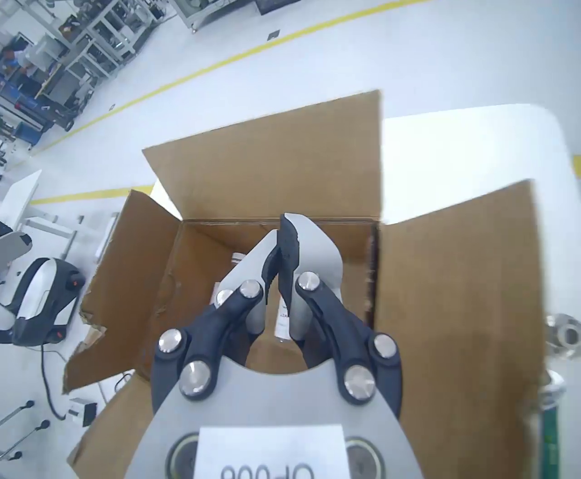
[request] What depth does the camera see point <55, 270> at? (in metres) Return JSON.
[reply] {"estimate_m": 1.548}
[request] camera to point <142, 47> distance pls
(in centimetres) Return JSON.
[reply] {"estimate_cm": 355.8}
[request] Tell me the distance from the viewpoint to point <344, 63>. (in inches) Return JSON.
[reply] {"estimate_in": 57.5}
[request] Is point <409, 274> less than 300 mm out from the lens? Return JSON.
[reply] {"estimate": true}
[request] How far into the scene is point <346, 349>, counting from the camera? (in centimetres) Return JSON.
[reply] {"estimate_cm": 6.3}
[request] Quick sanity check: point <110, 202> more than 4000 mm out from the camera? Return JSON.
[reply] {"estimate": false}
